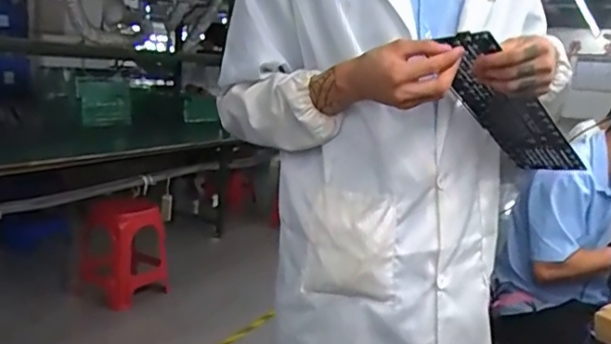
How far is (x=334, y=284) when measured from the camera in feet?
2.613

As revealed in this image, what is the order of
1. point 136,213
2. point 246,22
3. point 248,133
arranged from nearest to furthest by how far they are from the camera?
point 246,22 < point 248,133 < point 136,213

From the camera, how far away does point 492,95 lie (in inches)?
31.37

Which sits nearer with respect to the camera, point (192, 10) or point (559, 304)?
point (559, 304)

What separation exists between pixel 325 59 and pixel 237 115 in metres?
0.171

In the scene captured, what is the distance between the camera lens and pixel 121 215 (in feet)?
8.670

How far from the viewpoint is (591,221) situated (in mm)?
1432

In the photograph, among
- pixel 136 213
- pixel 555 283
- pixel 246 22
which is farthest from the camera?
pixel 136 213

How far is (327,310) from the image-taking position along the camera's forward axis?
82.0 centimetres

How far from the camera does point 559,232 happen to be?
1.386 m

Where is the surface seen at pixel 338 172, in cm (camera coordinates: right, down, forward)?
(4.7, 0.1, 79.4)

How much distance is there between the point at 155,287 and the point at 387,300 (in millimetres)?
2240

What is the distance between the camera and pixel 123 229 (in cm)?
259.4

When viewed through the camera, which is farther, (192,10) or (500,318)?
(192,10)

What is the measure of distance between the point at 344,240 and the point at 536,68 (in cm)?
33.2

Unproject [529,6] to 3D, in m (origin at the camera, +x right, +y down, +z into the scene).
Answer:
(0.365, -0.268, 0.912)

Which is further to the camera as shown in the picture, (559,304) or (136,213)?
(136,213)

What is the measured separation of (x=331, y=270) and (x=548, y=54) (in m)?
0.400

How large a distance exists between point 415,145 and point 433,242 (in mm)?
139

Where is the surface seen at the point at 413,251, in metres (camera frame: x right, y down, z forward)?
(0.152, 0.111, 0.786)

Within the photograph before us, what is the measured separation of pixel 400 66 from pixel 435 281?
1.093ft

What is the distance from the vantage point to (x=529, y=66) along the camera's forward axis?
70.0 cm

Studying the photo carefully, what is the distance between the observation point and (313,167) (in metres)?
0.862
